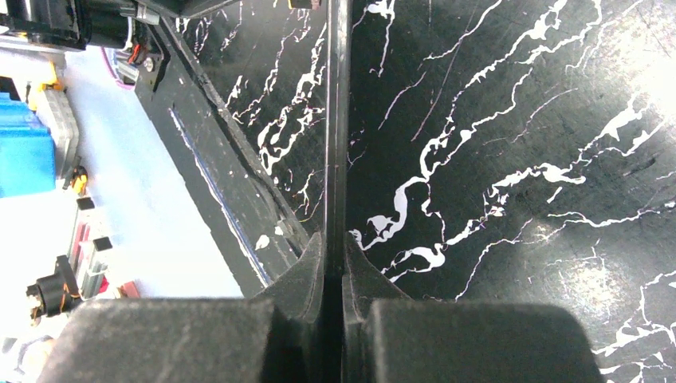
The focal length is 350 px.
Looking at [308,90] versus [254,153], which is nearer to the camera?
[308,90]

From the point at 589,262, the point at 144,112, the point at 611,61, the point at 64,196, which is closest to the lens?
the point at 611,61

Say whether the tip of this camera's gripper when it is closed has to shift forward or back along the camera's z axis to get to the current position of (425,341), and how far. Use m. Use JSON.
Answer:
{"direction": "back", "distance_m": 0.117}

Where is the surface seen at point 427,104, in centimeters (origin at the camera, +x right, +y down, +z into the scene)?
(6.2, -6.2, 23.9)

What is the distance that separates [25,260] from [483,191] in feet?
3.808

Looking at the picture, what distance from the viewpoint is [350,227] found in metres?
0.303

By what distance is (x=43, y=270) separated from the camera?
3.059 ft

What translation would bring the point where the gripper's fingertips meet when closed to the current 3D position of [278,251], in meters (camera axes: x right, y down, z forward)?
(-0.058, 0.044, 0.229)

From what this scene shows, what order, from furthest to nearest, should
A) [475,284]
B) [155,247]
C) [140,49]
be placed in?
[155,247]
[140,49]
[475,284]

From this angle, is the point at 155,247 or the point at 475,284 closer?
the point at 475,284

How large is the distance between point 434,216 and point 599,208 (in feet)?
0.321

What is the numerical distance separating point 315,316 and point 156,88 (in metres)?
0.524

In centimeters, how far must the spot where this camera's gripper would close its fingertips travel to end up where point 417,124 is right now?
13.5

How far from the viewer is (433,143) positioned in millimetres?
242

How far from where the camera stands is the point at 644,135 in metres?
0.171

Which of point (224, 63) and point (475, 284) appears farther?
point (224, 63)

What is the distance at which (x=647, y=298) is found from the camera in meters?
0.181

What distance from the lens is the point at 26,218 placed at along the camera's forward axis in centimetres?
88.6

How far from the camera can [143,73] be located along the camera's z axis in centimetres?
49.4

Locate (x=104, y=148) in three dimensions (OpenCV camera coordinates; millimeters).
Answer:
(-458, -92, 668)

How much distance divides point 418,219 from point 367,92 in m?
0.105

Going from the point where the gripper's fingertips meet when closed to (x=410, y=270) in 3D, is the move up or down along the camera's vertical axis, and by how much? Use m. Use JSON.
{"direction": "down", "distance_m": 0.042}

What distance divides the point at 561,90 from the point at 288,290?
0.190 metres

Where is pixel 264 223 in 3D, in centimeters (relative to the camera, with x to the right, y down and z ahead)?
(-8.3, 3.2, 38.4)

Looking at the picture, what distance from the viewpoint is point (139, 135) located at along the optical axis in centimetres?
55.0

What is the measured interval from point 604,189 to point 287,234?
10.64 inches

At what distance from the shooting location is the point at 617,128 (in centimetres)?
17.7
